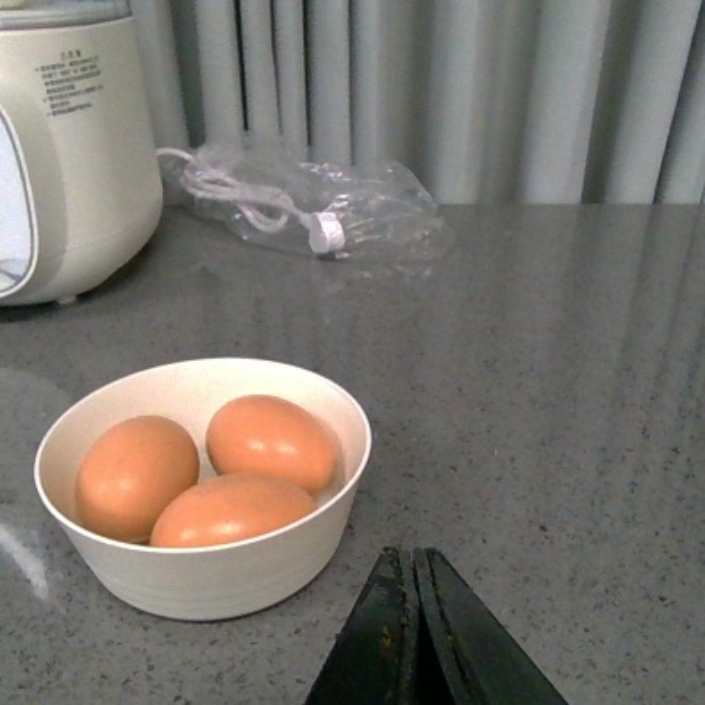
Question: If a sorter got both items wrong, which would it have put in the 'small' bin: the white bowl near (x=232, y=579) or the egg near (x=232, y=507)?
Answer: The white bowl.

Question: Claim one says the white bowl near (x=232, y=579) is the smaller object; claim two says the egg near (x=232, y=507) is the smaller object. Which is right, claim one or claim two?
Answer: Claim two.

Question: Say someone nudges the white bowl near (x=232, y=579) straight toward the middle of the picture. Would it slide right or left?
Answer: Right.

